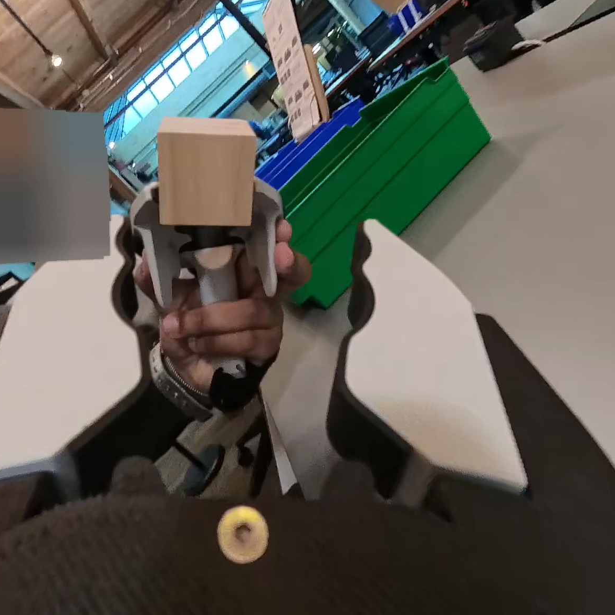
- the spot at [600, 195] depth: 291 mm
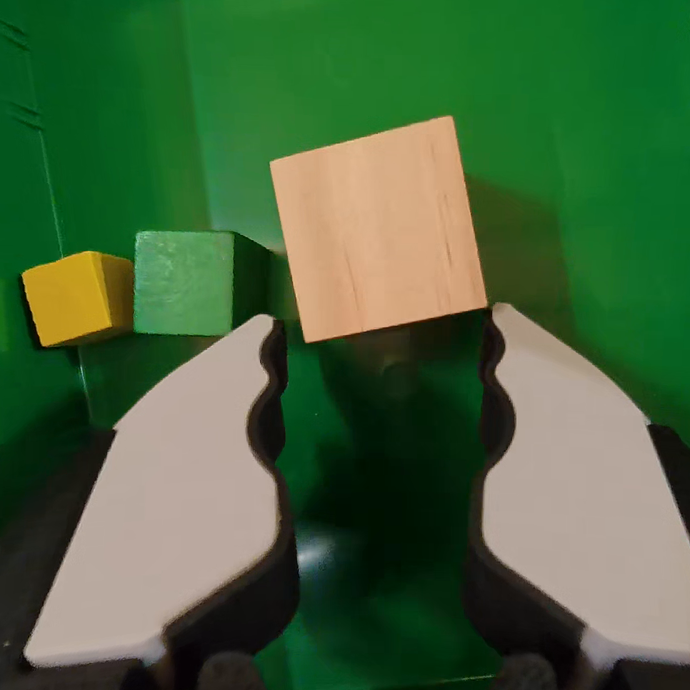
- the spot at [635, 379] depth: 148 mm
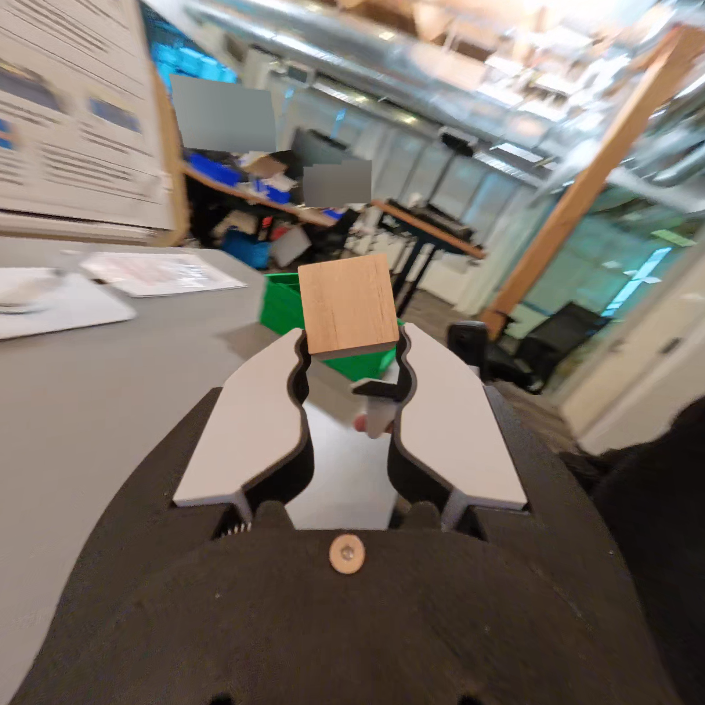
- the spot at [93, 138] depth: 329 mm
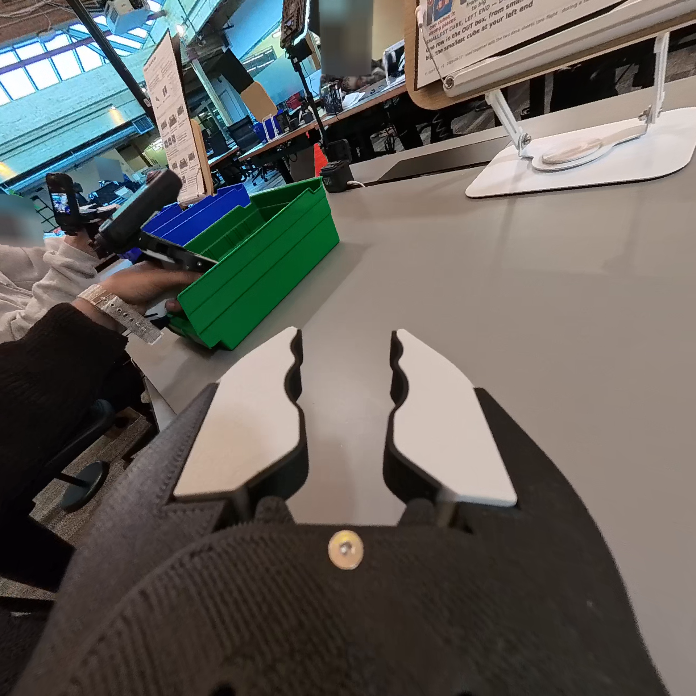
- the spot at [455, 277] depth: 318 mm
